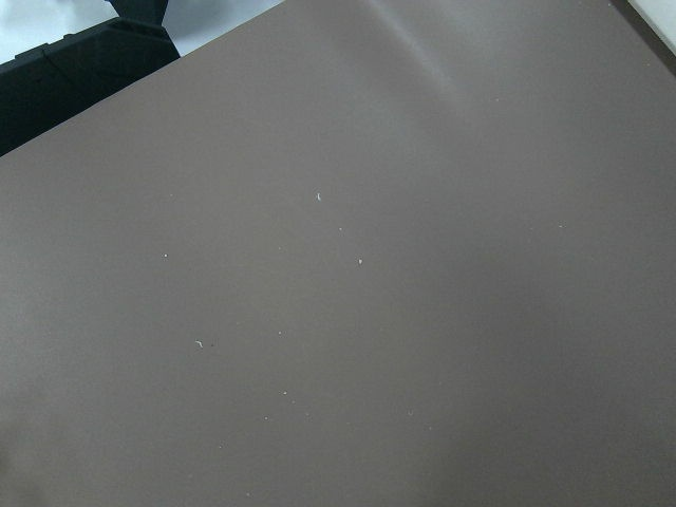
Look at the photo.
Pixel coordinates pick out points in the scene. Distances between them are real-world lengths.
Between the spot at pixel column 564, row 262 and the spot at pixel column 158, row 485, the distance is 38.1 centimetres.
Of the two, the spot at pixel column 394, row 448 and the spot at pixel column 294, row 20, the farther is the spot at pixel column 294, row 20.
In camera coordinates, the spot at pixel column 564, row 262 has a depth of 41.9 centimetres.
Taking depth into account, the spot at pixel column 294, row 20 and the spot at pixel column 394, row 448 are 41.3 centimetres apart.
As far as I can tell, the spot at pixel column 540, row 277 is 41.7 centimetres from the camera.
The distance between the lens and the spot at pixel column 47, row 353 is 42.2 centimetres.
